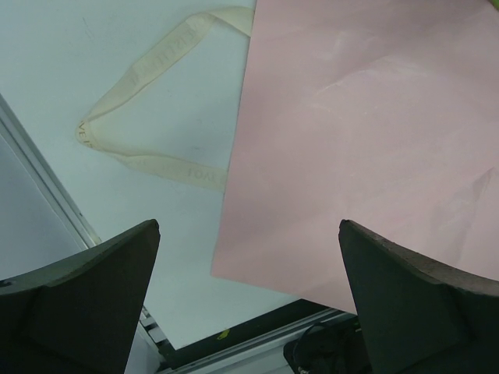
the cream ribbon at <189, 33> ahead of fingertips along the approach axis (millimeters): 238
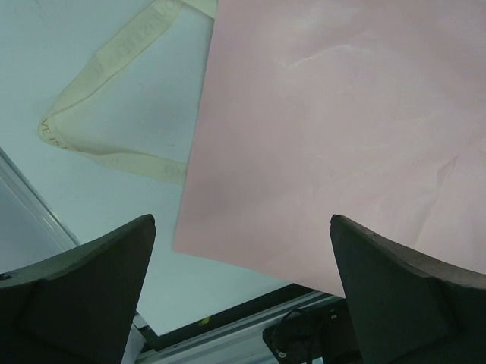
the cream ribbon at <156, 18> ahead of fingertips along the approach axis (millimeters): 206
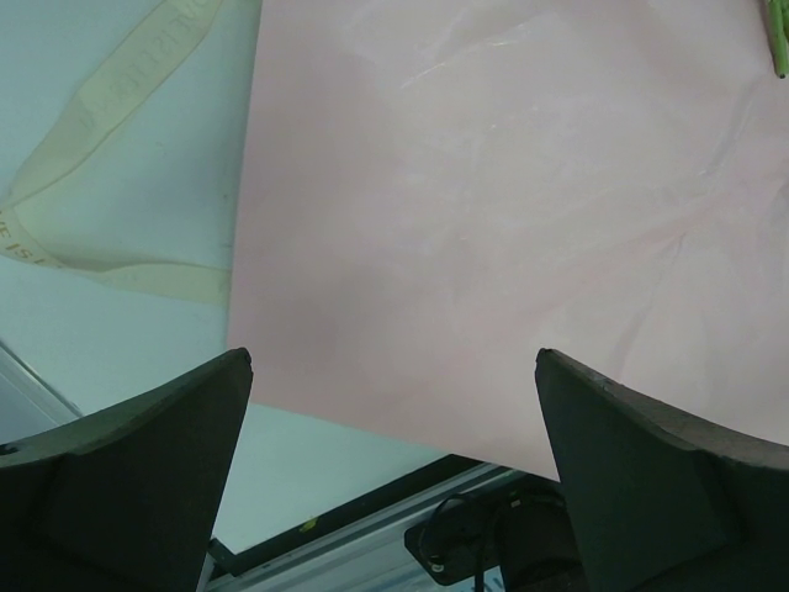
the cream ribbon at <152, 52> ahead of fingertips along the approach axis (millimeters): 178
